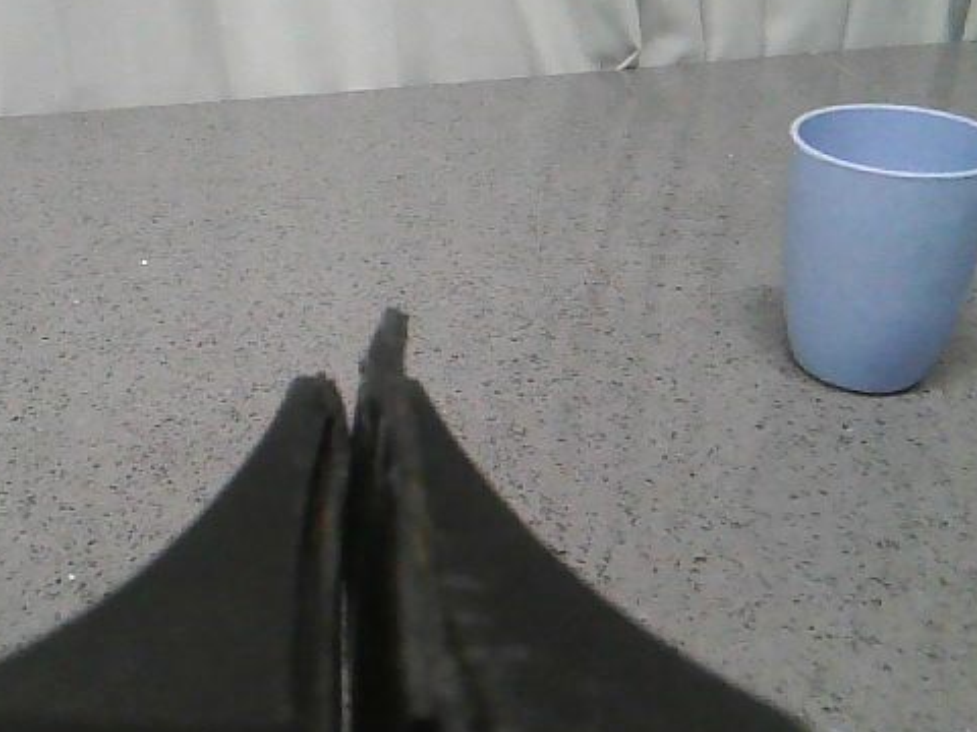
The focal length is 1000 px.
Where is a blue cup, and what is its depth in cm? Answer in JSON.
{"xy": [894, 249], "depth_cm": 38.3}
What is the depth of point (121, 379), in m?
0.462
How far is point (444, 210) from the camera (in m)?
0.609
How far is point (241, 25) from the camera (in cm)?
80.1
